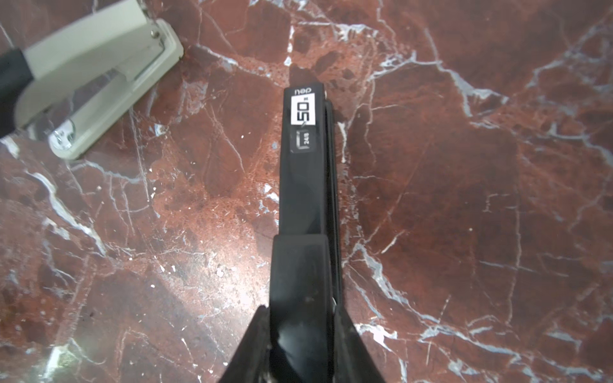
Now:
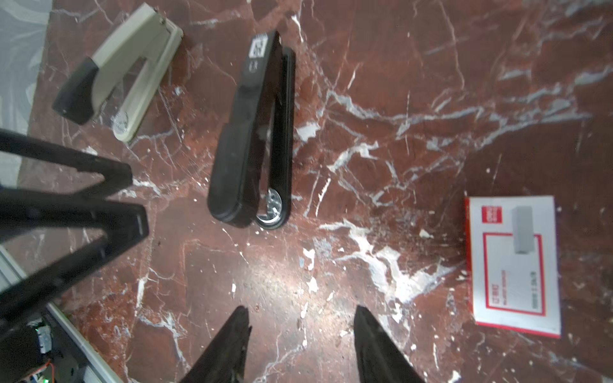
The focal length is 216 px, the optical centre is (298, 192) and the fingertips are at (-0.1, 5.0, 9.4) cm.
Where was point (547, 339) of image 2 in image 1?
out of view
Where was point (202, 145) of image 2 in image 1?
[177, 221]
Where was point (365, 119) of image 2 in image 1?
[390, 300]
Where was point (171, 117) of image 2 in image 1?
[140, 160]
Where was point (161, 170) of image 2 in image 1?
[112, 223]
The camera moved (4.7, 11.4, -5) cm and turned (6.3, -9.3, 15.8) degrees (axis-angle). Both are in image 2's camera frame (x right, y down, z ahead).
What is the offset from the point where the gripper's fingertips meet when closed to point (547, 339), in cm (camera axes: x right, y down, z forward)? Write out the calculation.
In image 1: out of view, so can't triangulate
Depth ≈ 12.8 cm
Right of the camera ≈ 14.8 cm
Down from the camera ≈ 8.1 cm
From the fingertips = (right, down, depth) - fingertips = (14.8, 8.1, 12.8) - (-0.1, 5.0, 9.4) = (14.9, 3.1, 3.4) cm
If I closed now, would that point be between the fingertips? no
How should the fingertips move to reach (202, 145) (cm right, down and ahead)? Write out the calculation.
In image 1: (177, 221)
Lens distortion: small
Without the rotation = (177, 221) rotated by (-6.3, 9.3, -15.8) degrees = (231, 269)
Disparity in y = 269 - 145 = 124 px
Pixels from centre = 269 - 192 = 77 px
Depth = (focal length · move down - pixels from centre · move ahead) / disparity = (216 · 11.4 - 77 · (-5)) / 124 = (2462.4 - (-385)) / 124 = 2847.4 / 124 = 23.0 cm
Right of the camera ≈ -10.2 cm
Down from the camera ≈ -4.7 cm
From the fingertips = (right, down, depth) - fingertips = (-10.2, -4.7, 23.0) - (-0.1, 5.0, 9.4) = (-10.1, -9.7, 13.6) cm
If I closed now, would that point be between the fingertips? no
